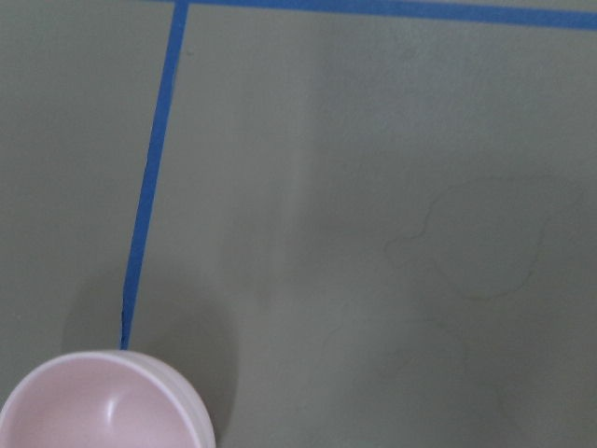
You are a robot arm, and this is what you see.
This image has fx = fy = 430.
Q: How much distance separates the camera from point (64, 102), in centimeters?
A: Depth: 29.6 cm.
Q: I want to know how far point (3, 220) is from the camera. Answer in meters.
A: That's 0.301 m.
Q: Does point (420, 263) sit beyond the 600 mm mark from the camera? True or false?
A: False
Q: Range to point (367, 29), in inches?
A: 10.2 in or so.
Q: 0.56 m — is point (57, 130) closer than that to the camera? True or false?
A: True
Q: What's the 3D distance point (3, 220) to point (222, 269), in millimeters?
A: I'd say 165 mm.
